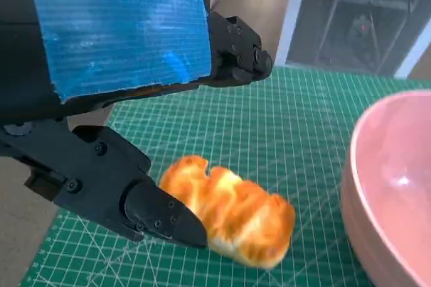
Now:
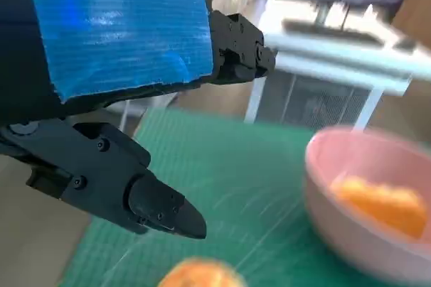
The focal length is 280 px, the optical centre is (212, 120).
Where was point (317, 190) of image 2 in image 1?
[366, 221]
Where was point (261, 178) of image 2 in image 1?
[283, 156]
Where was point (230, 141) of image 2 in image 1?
[244, 99]
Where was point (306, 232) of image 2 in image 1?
[344, 243]
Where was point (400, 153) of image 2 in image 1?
out of view
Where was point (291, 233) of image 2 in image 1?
[321, 245]
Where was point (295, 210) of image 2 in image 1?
[329, 206]
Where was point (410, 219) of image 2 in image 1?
out of view
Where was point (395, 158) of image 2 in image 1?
out of view
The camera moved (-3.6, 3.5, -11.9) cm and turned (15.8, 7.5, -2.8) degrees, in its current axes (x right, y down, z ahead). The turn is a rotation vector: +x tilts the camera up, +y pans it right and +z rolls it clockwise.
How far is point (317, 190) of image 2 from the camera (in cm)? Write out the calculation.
In image 1: (366, 221)
Lens distortion: small
Corrected for the turn = (366, 221) rotated by (-15.8, -7.5, 2.8) degrees = (333, 318)
Shift in y = 318 - 190 = 128 px
Pixels from centre = 318 - 120 = 198 px
Depth = (focal length * move down - pixels from centre * move ahead) / shift = (280 * 3.5 - 198 * (-11.9)) / 128 = (980 - (-2356.2)) / 128 = 3336.2 / 128 = 26.1 cm
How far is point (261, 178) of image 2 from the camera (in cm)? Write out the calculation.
In image 1: (283, 156)
Lens distortion: small
Corrected for the turn = (283, 156) rotated by (-15.8, -7.5, 2.8) degrees = (245, 240)
Shift in y = 240 - 178 = 62 px
Pixels from centre = 240 - 120 = 120 px
Depth = (focal length * move down - pixels from centre * move ahead) / shift = (280 * 3.5 - 120 * (-11.9)) / 62 = (980 - (-1428)) / 62 = 2408 / 62 = 38.8 cm
